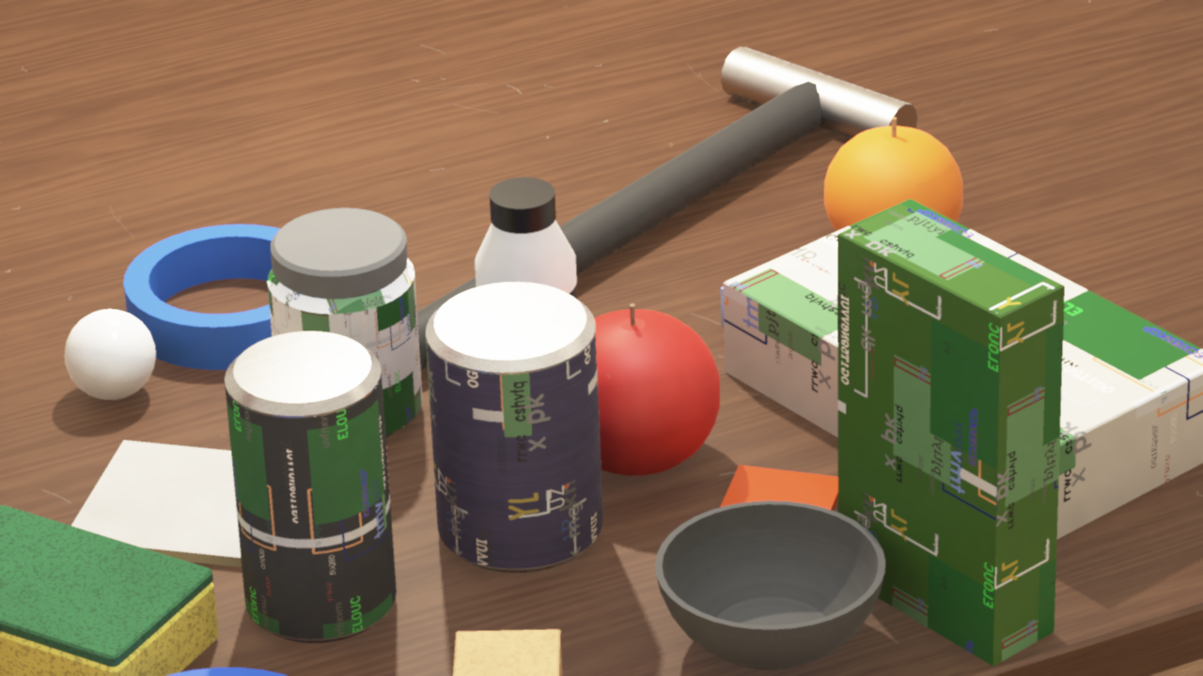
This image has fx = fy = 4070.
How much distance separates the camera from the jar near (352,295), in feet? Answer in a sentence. From the viewpoint of this photo, the jar near (352,295) is 6.0 ft away.
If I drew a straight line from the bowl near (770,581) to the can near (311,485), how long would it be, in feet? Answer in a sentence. From the bowl near (770,581) to the can near (311,485) it is 0.7 ft.
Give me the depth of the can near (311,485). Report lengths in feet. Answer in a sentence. The distance from the camera to the can near (311,485) is 5.6 ft.
